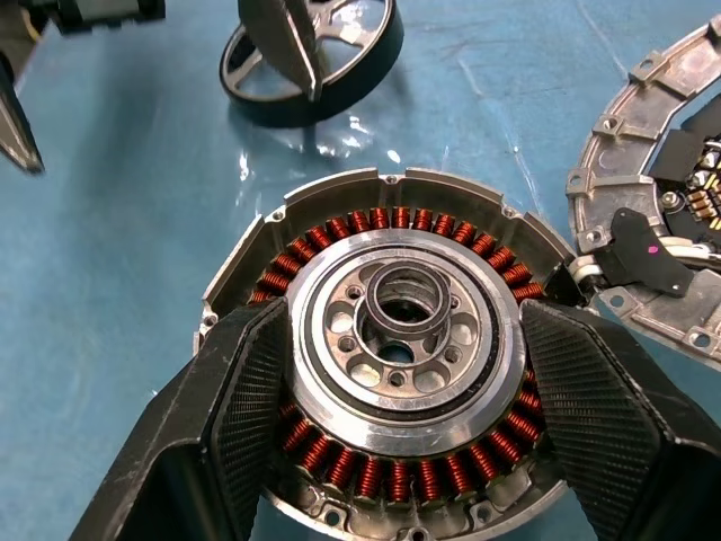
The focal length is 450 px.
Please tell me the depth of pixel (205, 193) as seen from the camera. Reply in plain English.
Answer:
About 0.174 m from the camera.
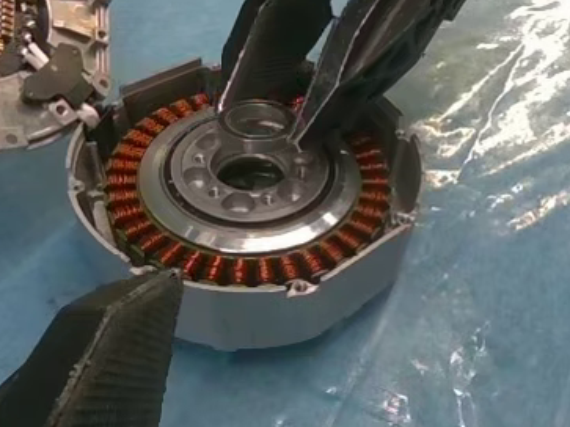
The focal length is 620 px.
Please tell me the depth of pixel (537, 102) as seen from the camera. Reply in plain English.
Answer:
About 0.238 m from the camera.
